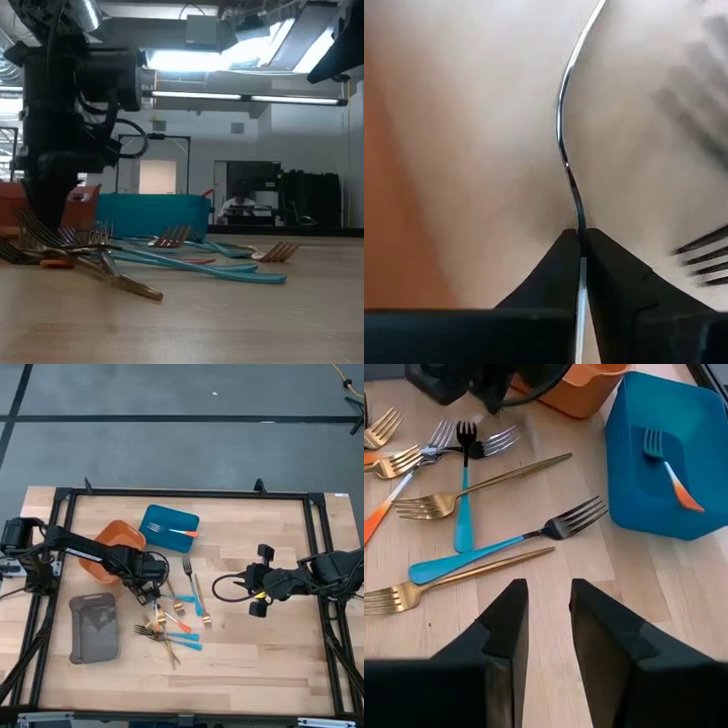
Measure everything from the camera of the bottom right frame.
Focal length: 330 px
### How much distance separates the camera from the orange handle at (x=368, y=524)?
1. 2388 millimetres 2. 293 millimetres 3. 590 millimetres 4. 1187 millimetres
2

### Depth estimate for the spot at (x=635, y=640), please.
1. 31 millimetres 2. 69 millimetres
2

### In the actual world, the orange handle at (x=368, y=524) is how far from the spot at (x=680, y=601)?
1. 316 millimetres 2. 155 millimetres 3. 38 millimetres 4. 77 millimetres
1

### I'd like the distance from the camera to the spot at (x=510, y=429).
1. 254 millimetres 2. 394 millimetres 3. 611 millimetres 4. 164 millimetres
2

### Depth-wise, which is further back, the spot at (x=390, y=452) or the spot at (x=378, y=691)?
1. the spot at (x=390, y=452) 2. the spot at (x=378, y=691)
1

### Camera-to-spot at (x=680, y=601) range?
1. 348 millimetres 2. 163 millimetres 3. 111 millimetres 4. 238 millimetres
1

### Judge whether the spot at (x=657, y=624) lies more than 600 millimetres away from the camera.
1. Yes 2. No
2

